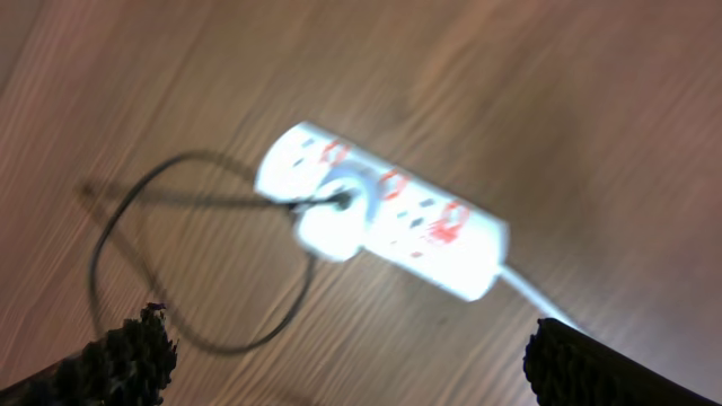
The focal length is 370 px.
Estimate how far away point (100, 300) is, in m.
0.37
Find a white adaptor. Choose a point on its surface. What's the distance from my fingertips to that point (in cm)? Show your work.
Where the fingertips would meet: at (357, 335), depth ≈ 9.5 cm
White adaptor: at (404, 220), depth ≈ 28.7 cm
Forward = object depth - fingertip depth = 28.7 - 9.5 = 19.2 cm
Right of the fingertips ≈ 3.7 cm
Down from the fingertips ≈ -2.0 cm
Total distance = √(forward² + right² + down²) = √(19.2² + 3.7² + (-2.0)²) = 19.7 cm
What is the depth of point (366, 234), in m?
0.29
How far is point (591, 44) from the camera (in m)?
0.28
